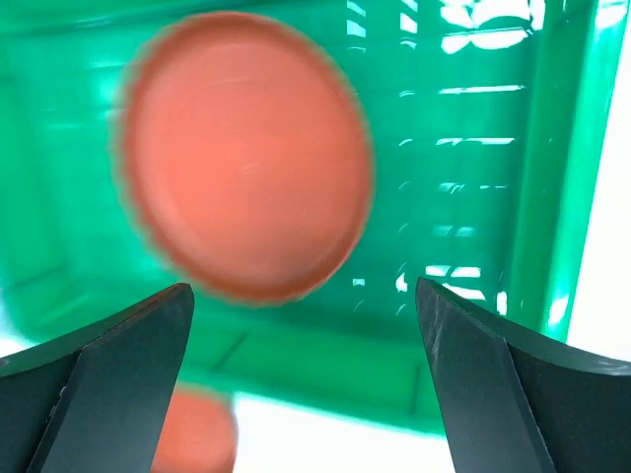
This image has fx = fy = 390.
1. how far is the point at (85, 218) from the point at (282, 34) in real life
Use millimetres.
I'd say 229 mm.
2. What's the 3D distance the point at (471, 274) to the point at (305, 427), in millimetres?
Straight line: 189 mm.
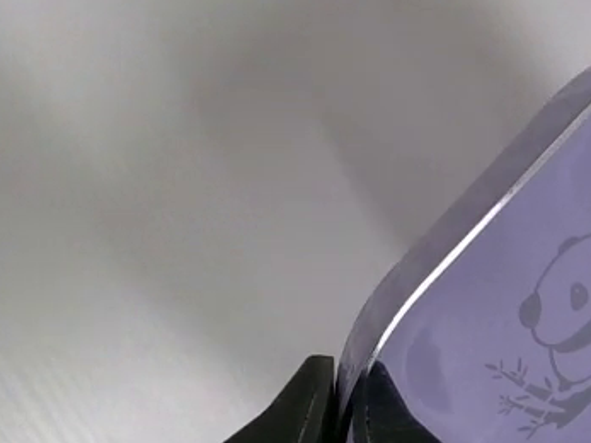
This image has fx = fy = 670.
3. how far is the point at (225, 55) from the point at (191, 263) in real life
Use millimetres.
I'd say 64 mm.
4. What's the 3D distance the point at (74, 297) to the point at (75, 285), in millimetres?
Straight line: 4 mm.
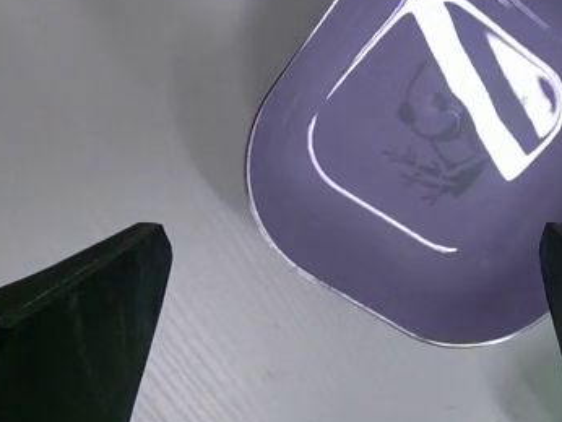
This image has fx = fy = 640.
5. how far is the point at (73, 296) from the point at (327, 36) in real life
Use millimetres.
I'd say 130 mm.
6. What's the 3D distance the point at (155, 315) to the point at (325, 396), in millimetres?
Straight line: 155 mm.
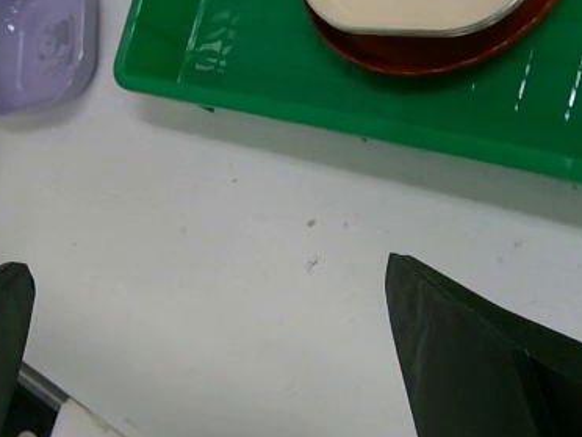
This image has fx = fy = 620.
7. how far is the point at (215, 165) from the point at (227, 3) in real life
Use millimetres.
I'd say 126 mm.
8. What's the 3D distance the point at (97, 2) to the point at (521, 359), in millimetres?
Straight line: 538 mm.
